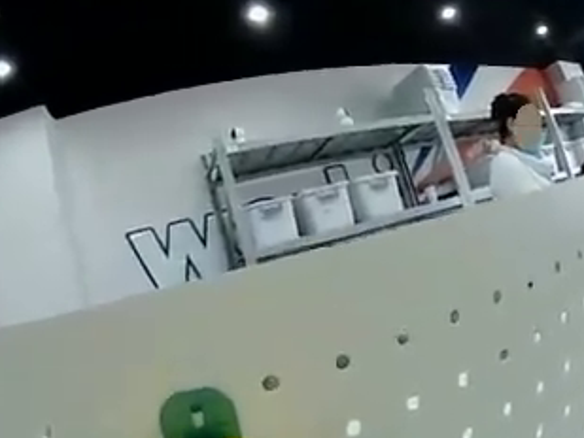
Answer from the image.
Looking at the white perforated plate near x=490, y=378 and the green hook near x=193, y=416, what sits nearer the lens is the green hook.
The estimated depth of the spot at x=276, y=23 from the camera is 2.81m.
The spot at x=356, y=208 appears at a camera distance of 2.27m.
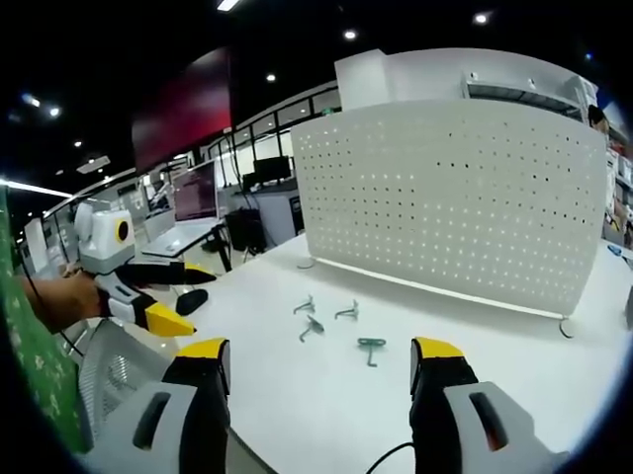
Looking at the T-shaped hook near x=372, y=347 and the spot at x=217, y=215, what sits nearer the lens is the T-shaped hook near x=372, y=347.
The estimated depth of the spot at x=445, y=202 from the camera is 0.31m.
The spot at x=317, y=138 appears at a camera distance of 0.43m.
